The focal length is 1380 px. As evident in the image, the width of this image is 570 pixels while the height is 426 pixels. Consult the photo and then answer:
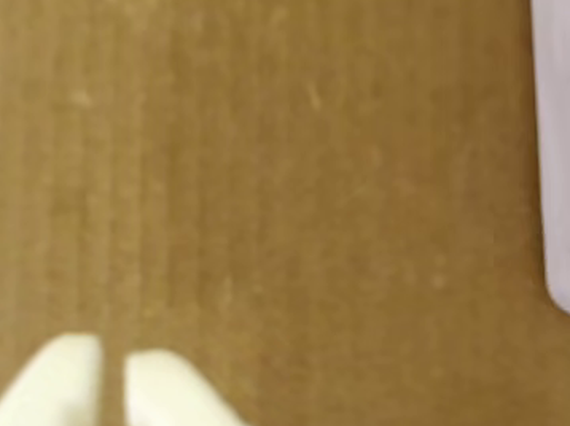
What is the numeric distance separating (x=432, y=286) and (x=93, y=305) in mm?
48

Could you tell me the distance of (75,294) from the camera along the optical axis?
0.192m

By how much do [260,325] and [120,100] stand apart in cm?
3.9

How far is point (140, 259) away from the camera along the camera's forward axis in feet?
0.632

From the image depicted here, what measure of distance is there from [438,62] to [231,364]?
0.054 meters

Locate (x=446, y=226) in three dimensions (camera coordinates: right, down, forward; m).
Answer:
(0.023, 0.002, 0.196)

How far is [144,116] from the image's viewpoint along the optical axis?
0.647 feet

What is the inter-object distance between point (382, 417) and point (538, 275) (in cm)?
3.0

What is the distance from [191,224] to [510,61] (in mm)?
53

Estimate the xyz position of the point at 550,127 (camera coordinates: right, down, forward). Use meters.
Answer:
(0.037, -0.012, 0.191)

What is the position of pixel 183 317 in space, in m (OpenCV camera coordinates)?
(-0.014, 0.015, 0.192)

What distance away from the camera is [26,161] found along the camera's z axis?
0.195 m

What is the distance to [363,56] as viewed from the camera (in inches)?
7.90

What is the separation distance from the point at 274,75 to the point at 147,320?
0.041 metres

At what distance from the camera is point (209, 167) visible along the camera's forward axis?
0.196 m

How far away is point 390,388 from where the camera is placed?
19.2cm

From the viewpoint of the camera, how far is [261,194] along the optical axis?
0.195 metres

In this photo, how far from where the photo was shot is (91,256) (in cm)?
19.3
